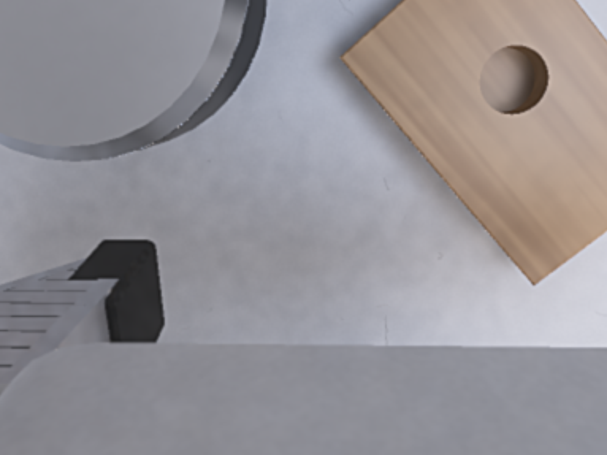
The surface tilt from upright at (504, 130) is 90 deg.
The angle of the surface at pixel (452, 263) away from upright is 90 deg.
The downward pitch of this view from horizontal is 74 deg.
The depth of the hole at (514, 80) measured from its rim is 1.1 cm.
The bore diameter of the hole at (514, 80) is 1.7 cm.
